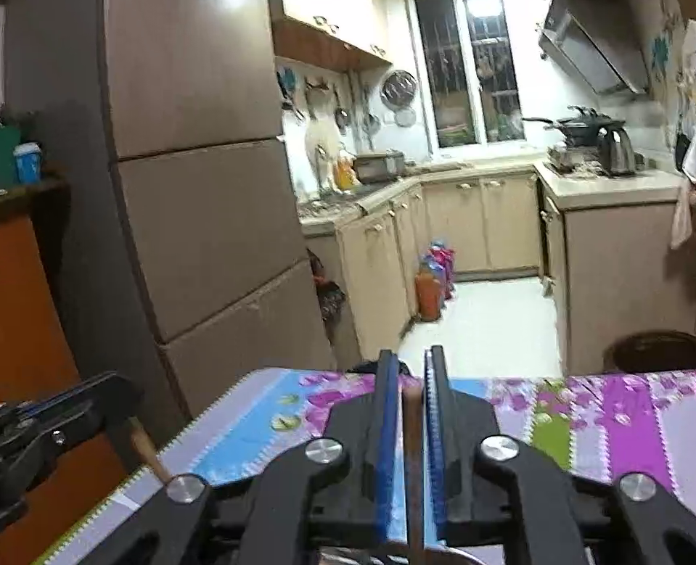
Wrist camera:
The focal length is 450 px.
The distance of the surface at 565,486 from the surface at 536,331 is about 7.5 feet.
The nearer to the camera, of the surface at 467,37 and the surface at 536,331, is the surface at 536,331.
Along the camera's viewing axis, the surface at 199,142 is 2.9 feet out.
The surface at 565,486 appears at a camera distance of 0.2 feet.
